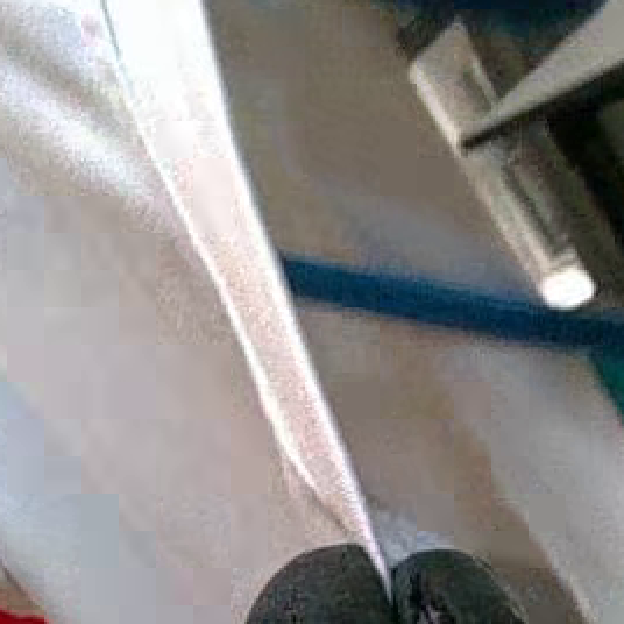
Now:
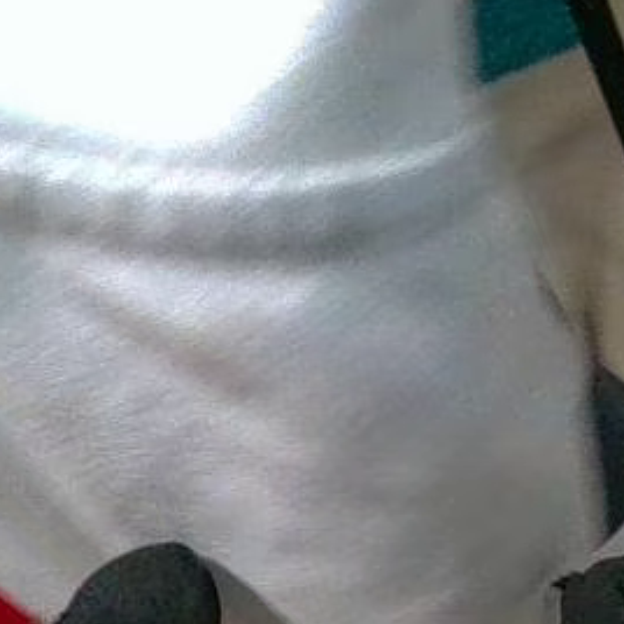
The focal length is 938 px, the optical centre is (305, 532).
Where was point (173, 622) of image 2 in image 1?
on the gripper
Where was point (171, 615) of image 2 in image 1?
on the gripper
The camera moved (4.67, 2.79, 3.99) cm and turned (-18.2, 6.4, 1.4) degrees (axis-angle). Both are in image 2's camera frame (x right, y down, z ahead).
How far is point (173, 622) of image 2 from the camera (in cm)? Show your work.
Match in image 1: it moves with the camera, so can't triangulate
Estimated depth ~ 8.2 cm
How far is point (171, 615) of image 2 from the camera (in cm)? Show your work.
Match in image 1: it moves with the camera, so can't triangulate
Estimated depth ~ 8.2 cm
